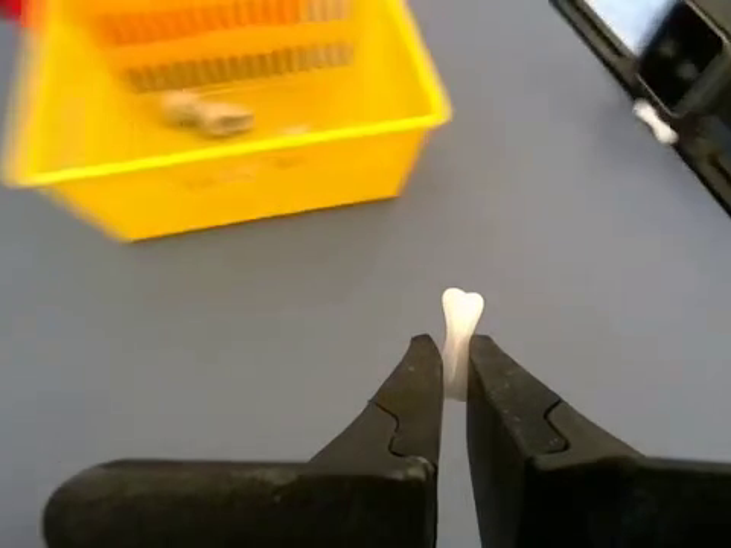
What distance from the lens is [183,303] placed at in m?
0.207

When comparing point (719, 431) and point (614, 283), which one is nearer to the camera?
point (719, 431)

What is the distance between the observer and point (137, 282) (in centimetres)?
21.2

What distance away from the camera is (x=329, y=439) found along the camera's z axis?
181 millimetres

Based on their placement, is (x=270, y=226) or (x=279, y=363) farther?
(x=270, y=226)

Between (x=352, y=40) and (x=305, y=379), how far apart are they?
0.588ft

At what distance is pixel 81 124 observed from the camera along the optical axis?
0.679 ft

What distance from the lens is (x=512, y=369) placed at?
0.087m

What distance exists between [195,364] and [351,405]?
63mm

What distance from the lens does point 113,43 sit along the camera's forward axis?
9.37 inches

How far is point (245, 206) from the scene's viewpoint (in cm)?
21.1

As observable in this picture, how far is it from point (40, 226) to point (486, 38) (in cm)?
26.2

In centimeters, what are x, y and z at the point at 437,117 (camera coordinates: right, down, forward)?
(2.7, -5.7, 18.0)

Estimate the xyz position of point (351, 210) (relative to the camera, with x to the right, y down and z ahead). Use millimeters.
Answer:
(-7, -29, 232)

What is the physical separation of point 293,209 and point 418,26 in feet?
0.526

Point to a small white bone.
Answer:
[459,326]

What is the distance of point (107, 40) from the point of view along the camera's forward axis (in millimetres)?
236
